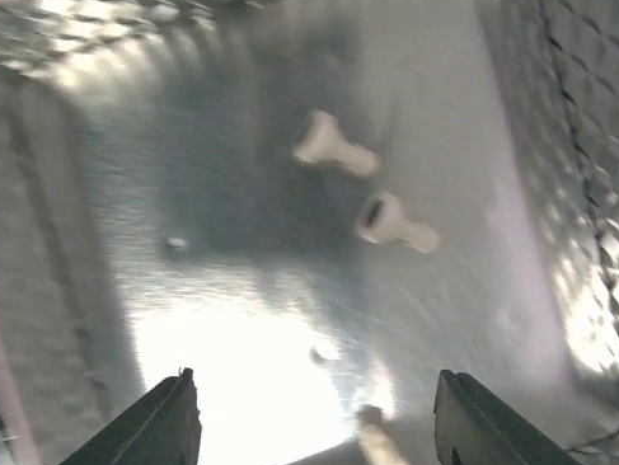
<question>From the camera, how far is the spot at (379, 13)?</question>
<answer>15.6 centimeters</answer>
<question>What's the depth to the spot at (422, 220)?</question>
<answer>16.1 centimeters</answer>
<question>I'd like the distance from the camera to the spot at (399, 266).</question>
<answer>16.1 centimeters</answer>
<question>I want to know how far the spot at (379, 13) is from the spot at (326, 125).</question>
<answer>3.9 centimeters</answer>
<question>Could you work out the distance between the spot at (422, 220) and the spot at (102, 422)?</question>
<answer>11.8 centimeters</answer>
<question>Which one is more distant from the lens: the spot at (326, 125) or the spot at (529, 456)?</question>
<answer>the spot at (326, 125)</answer>
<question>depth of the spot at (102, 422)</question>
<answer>15.1 centimeters</answer>
